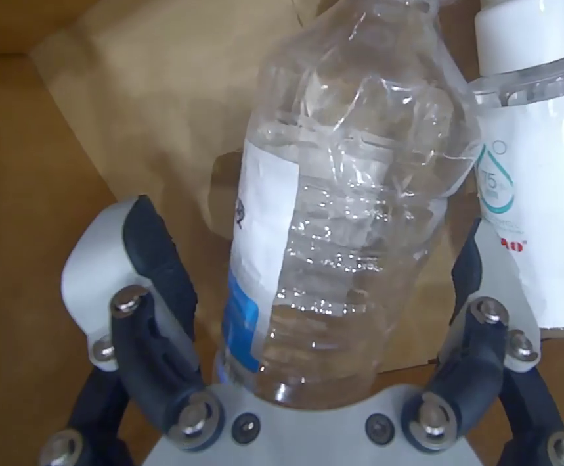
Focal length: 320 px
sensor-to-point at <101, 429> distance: 78 mm
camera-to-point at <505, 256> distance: 99 mm
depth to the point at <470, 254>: 104 mm
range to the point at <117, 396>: 85 mm
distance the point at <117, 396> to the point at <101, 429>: 8 mm
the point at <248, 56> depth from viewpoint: 123 mm
